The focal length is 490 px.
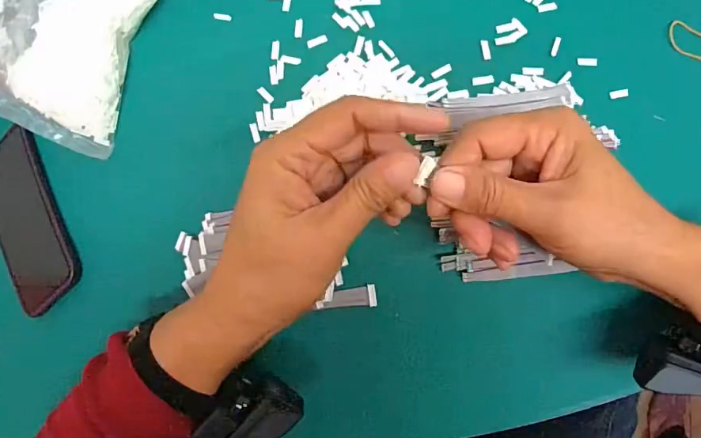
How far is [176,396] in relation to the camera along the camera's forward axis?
0.238 metres

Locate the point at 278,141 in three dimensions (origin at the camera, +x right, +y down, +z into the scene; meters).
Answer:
(-0.031, -0.033, 0.208)

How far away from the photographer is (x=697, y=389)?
0.202m

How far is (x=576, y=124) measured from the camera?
0.652 feet

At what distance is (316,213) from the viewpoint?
0.686 feet

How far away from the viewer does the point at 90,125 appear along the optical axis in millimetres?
334

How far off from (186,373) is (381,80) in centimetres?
21.4

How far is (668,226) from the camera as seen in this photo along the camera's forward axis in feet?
0.624

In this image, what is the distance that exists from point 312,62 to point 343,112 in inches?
5.14

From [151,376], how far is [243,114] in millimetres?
183

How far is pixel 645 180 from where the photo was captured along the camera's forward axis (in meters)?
0.279

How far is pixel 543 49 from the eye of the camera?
0.963ft

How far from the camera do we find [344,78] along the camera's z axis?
0.312 meters

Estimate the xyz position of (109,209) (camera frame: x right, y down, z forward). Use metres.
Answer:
(-0.183, -0.004, 0.339)

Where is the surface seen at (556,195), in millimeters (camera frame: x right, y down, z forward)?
(87, -9, 192)
